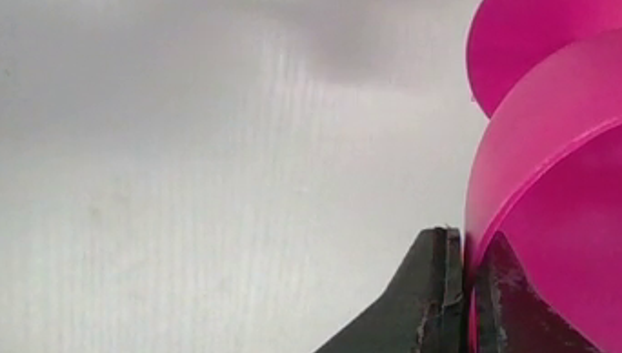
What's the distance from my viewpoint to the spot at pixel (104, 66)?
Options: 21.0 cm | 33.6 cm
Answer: 33.6 cm
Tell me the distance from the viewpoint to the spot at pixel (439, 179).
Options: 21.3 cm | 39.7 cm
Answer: 39.7 cm
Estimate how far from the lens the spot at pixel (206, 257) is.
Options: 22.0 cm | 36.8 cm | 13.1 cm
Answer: 36.8 cm
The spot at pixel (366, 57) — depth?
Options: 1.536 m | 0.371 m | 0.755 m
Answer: 0.371 m
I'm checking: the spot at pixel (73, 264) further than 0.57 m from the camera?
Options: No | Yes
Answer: No
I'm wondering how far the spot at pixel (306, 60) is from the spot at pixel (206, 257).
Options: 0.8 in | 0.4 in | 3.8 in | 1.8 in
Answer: 3.8 in
